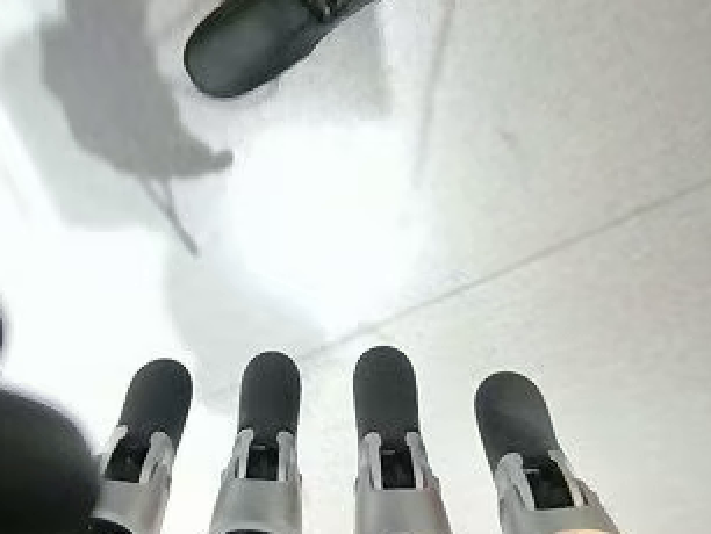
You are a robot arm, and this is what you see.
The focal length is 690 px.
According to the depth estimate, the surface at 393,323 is 53.1 centimetres from the camera.
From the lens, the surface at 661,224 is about 54.5 centimetres away.
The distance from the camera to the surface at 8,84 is 47.1 centimetres.
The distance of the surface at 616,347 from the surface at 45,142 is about 44.7 centimetres.
